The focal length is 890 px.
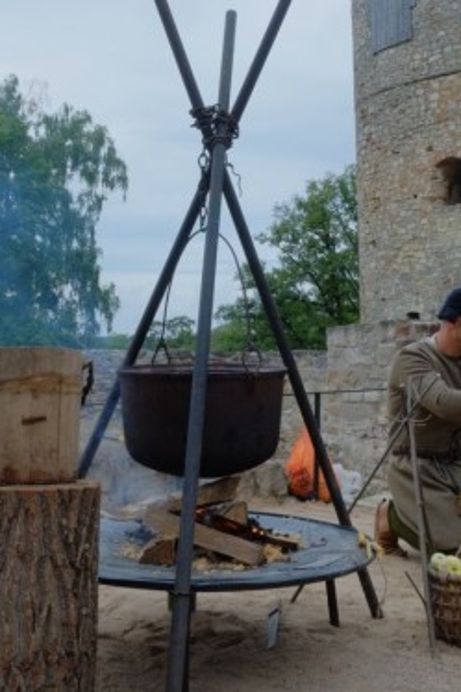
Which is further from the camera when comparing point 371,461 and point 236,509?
point 371,461

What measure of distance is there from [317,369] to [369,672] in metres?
8.74

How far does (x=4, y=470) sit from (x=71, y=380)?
0.32 meters

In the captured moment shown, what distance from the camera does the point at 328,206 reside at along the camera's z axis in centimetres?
3146

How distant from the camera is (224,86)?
11.4 ft

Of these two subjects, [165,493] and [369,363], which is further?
[369,363]

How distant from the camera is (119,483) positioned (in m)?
6.91

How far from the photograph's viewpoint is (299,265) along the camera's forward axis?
3134 centimetres

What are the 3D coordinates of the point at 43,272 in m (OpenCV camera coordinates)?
(-3.78, -1.49, 18.04)

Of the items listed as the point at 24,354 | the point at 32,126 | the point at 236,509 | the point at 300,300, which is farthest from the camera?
the point at 300,300

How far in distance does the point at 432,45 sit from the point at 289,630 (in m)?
17.0

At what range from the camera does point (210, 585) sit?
2808 millimetres

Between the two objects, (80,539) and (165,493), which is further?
(165,493)

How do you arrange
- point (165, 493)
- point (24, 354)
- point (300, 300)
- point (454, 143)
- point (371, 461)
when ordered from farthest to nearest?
1. point (300, 300)
2. point (454, 143)
3. point (371, 461)
4. point (165, 493)
5. point (24, 354)

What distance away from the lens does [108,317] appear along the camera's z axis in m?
21.3

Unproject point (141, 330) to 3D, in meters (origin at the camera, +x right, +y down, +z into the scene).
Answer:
(-0.37, -0.07, 3.71)

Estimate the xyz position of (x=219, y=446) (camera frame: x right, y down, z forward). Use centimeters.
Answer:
(-4, 36, 324)

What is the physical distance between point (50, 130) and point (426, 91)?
8.97m

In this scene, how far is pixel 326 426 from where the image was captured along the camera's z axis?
8528 mm

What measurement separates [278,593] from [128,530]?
0.95 meters

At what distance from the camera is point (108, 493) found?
6.71 m

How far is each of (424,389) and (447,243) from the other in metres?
15.1

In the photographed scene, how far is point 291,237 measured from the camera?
31.5 metres
